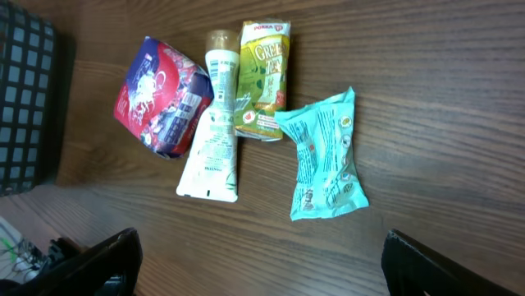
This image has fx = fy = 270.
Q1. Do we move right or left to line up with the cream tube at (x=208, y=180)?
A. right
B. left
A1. B. left

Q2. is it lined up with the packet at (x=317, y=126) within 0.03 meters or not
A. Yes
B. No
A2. B. No

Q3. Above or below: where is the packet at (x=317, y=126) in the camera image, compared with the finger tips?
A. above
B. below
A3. A. above

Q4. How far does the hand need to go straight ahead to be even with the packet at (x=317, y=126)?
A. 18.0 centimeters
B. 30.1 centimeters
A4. A. 18.0 centimeters

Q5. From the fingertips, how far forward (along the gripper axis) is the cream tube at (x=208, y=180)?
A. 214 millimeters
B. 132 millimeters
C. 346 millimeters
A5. A. 214 millimeters

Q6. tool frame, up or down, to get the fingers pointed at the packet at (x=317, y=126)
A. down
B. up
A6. A. down

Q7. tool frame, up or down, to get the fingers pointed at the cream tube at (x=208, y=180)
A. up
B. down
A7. B. down

